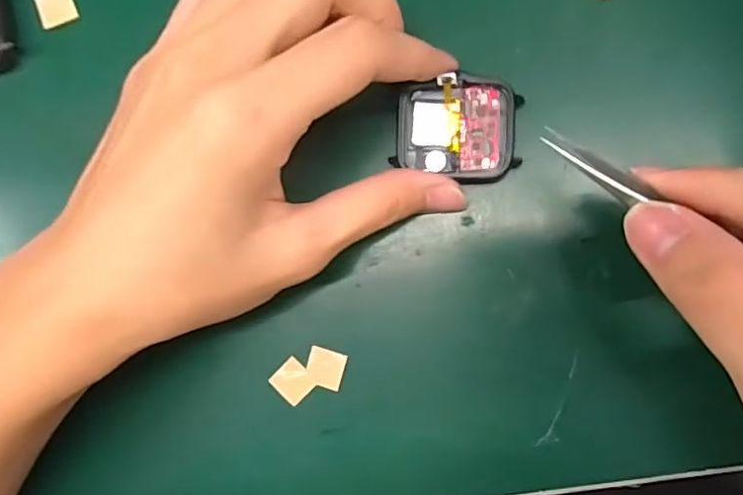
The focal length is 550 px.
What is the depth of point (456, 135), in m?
0.202
